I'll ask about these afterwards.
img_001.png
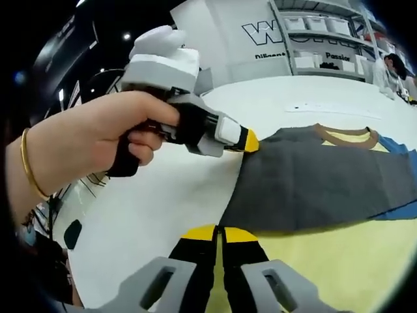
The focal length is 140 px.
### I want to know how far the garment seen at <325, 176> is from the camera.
11.8 centimetres

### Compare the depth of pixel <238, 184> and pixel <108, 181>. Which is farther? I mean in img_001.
pixel <108, 181>

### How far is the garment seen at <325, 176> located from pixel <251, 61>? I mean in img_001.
243.0 centimetres

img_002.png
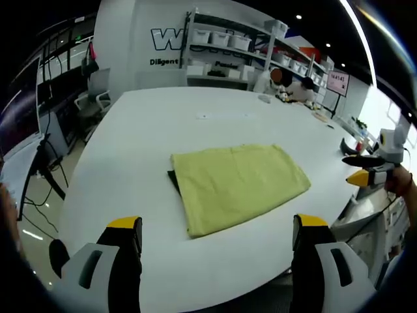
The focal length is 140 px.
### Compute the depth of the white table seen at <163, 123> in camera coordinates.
48.3 centimetres

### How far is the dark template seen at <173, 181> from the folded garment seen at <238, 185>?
14.7 centimetres

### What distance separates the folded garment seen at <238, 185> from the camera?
30.9 centimetres

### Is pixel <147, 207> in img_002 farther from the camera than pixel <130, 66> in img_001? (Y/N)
Y

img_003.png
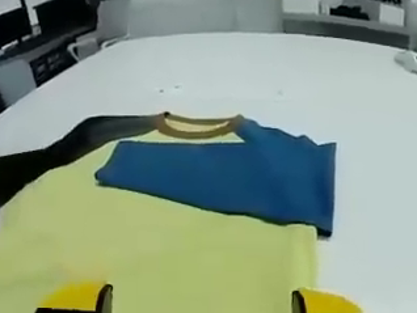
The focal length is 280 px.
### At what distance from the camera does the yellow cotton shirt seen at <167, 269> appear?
21.5 centimetres

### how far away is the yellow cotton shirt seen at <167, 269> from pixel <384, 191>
24.4 centimetres

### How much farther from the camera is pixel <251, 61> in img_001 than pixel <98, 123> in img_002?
29.1 centimetres

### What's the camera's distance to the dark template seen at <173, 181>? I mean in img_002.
29.5 centimetres

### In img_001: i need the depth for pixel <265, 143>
19.5 centimetres

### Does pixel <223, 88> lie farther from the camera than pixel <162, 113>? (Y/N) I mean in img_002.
Y

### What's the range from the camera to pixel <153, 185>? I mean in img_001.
22.9 centimetres

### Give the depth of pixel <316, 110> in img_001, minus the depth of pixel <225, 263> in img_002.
9.1 centimetres

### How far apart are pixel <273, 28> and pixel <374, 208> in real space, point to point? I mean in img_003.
249.1 centimetres

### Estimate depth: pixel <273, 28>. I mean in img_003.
235.2 centimetres

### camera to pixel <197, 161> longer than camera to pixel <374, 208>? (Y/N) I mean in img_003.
Y

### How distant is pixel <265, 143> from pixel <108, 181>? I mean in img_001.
41.7 centimetres

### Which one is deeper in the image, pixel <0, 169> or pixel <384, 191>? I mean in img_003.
pixel <0, 169>

